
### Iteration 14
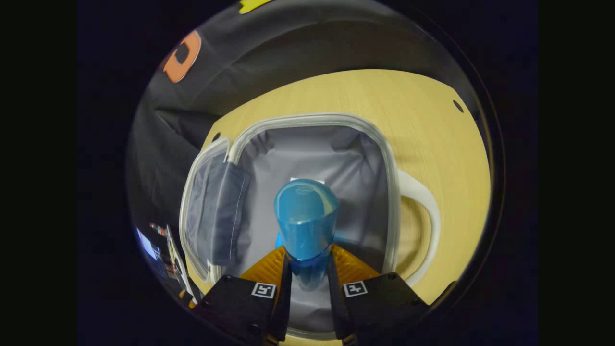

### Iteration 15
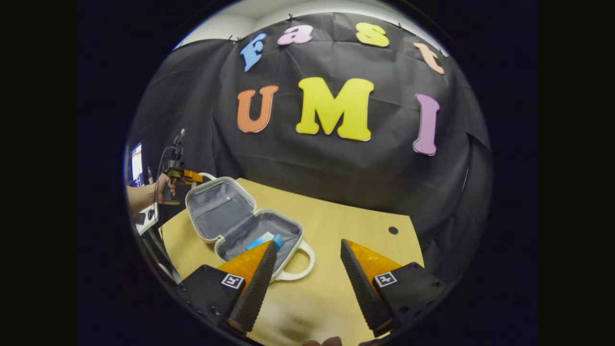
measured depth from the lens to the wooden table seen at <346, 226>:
64.9 cm
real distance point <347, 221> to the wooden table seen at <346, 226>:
3.3 cm
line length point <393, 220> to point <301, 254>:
49.1 cm
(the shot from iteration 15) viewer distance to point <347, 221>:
67.6 cm
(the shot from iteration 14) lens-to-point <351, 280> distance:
7.7 cm
